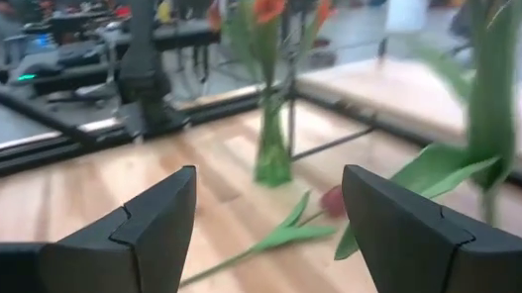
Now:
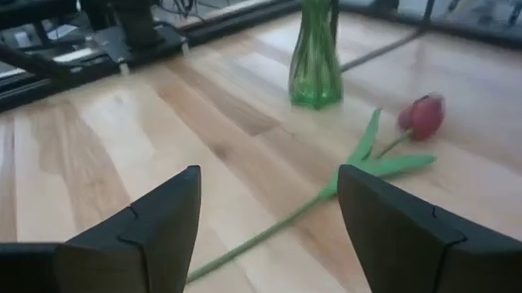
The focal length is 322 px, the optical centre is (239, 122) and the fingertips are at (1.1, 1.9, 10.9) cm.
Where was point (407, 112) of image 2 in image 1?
[325, 196]
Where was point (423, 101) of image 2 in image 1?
[336, 188]
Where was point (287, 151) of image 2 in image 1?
[242, 216]
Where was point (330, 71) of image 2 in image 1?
[282, 158]
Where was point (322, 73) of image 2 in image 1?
[276, 159]
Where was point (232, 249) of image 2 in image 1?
[187, 278]
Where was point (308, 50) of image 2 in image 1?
[267, 140]
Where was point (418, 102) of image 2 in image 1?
[332, 189]
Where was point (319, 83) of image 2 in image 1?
[273, 166]
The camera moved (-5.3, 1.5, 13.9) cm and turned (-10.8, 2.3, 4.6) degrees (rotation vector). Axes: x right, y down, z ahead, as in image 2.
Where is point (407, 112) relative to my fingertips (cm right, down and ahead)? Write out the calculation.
Match in image 1: (325, 196)
Lens distortion: small
Corrected for the turn = (325, 196) rotated by (10.8, -2.3, -4.6) degrees = (313, 127)
Shift in x = 313 - 407 = -94 px
Pixels from centre = 313 - 239 = 74 px
Depth = (focal length * move right - pixels from centre * move ahead) / shift = (322 * (-5.3) - 74 * 13.9) / (-94) = (-1706.6 - 1028.6) / (-94) = -2735.2 / (-94) = 29.1 cm
Right of the camera = (x - centre x) * depth / focal length = (407 - 239) * 29.1 / 322 = 15.2 cm
Down from the camera = (y - centre y) * depth / focal length = (112 - 122) * 29.1 / 322 = -0.9 cm
Offset = (right, down, depth) - fingertips = (15.2, -0.9, 29.1) - (1.1, 1.9, 10.9) = (14.1, -2.8, 18.2) cm
Between the fingers? no
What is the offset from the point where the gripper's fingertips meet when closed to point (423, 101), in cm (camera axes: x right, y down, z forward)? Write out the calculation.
Match in image 1: (336, 188)
Lens distortion: small
Corrected for the turn = (336, 188) rotated by (10.8, -2.3, -4.6) degrees = (323, 119)
Shift in x = 323 - 423 = -100 px
Pixels from centre = 323 - 239 = 84 px
Depth = (focal length * move right - pixels from centre * move ahead) / shift = (322 * (-5.3) - 84 * 13.9) / (-100) = (-1706.6 - 1167.6) / (-100) = -2874.2 / (-100) = 28.7 cm
Right of the camera = (x - centre x) * depth / focal length = (423 - 239) * 28.7 / 322 = 16.4 cm
Down from the camera = (y - centre y) * depth / focal length = (101 - 122) * 28.7 / 322 = -1.9 cm
Offset = (right, down, depth) - fingertips = (16.4, -1.9, 28.7) - (1.1, 1.9, 10.9) = (15.3, -3.8, 17.8) cm
Between the fingers? no
